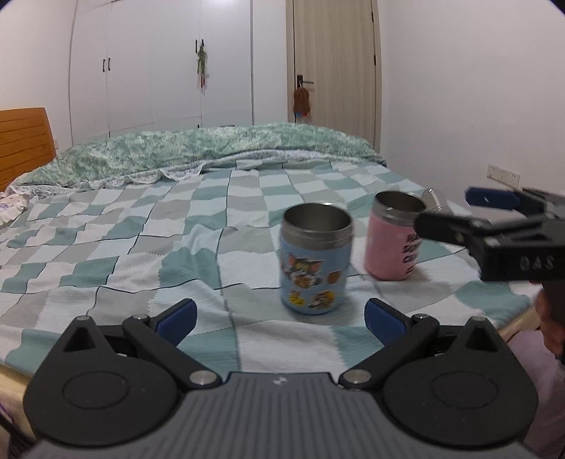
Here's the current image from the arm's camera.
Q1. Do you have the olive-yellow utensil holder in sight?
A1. no

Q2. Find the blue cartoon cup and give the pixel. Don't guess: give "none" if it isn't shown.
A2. (314, 260)

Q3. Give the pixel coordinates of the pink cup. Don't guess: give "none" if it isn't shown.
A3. (390, 240)

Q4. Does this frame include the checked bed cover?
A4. yes

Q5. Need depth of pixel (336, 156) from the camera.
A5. 108.6 cm

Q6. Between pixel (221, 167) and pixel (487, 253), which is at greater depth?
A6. pixel (221, 167)

